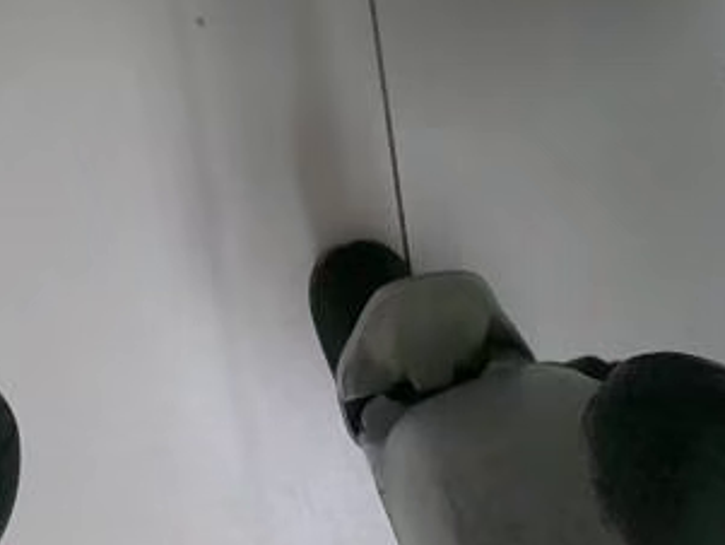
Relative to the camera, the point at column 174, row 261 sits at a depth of 607 mm.
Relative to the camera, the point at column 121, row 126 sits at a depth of 599 mm.
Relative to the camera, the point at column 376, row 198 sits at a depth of 610 mm.
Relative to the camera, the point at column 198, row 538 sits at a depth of 613 mm.
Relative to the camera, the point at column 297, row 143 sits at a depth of 606 mm.
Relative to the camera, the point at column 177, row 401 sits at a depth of 611 mm.
